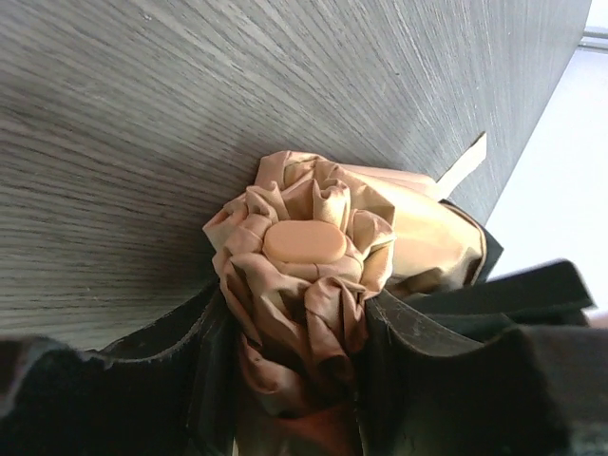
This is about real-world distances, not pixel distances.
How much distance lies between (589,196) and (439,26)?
0.613m

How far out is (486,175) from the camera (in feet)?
1.616

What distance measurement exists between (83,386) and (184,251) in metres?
0.086

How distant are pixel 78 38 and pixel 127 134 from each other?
0.023 meters

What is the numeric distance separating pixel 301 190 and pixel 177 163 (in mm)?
39

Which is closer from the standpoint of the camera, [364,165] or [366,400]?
[366,400]

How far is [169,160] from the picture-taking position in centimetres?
10.8

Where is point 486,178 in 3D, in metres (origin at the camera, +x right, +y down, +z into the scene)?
(0.246, -0.070, 0.502)

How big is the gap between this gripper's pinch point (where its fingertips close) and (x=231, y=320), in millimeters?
46

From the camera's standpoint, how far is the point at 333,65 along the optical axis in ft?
0.490

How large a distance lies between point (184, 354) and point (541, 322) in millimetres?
158

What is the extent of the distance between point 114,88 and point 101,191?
0.085 ft

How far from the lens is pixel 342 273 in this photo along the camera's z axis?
0.106 metres

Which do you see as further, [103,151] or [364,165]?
[364,165]

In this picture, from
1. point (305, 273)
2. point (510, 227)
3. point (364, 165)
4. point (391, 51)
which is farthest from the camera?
point (510, 227)

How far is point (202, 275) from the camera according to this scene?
0.140 m

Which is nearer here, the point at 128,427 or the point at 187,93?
the point at 128,427

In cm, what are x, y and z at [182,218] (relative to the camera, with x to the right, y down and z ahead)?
(-4.0, -0.4, 12.1)

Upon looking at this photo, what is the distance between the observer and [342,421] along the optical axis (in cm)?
9.7

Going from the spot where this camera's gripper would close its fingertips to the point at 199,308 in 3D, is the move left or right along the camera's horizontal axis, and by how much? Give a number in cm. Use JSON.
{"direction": "left", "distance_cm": 2.4}

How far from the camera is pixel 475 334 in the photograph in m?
0.162

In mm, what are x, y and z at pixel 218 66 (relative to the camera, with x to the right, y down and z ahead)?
(-25, -48, 108)

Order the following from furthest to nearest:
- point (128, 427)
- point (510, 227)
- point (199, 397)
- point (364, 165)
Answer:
point (510, 227), point (364, 165), point (199, 397), point (128, 427)

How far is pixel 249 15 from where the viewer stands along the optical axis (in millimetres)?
110

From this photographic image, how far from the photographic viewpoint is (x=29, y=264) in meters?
0.090

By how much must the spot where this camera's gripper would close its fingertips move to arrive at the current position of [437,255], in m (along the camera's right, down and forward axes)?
(0.073, -0.005, 0.046)

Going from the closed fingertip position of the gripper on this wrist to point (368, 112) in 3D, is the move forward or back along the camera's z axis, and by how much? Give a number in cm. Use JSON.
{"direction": "forward", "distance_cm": 3.6}
